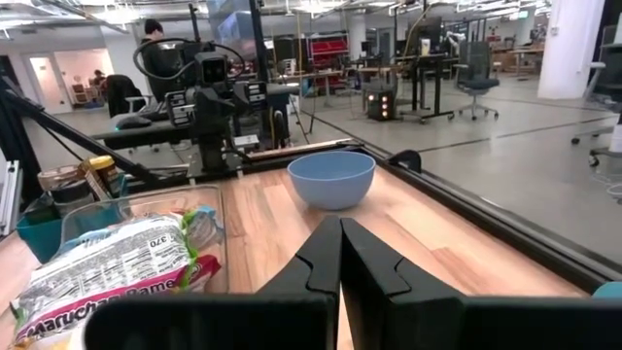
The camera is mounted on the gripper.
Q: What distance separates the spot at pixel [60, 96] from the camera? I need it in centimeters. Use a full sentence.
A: Seen from the camera, the spot at pixel [60, 96] lies at a depth of 441 centimetres.
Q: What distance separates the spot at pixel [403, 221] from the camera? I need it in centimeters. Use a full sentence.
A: Seen from the camera, the spot at pixel [403, 221] lies at a depth of 48 centimetres.
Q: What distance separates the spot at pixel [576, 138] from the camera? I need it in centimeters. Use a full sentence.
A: Seen from the camera, the spot at pixel [576, 138] lies at a depth of 342 centimetres.
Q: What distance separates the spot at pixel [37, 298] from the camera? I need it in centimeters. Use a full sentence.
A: Seen from the camera, the spot at pixel [37, 298] lies at a depth of 23 centimetres.
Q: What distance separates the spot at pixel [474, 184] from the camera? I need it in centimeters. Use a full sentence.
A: Seen from the camera, the spot at pixel [474, 184] lies at a depth of 268 centimetres.
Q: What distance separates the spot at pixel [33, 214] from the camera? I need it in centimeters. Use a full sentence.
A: Seen from the camera, the spot at pixel [33, 214] lies at a depth of 43 centimetres.
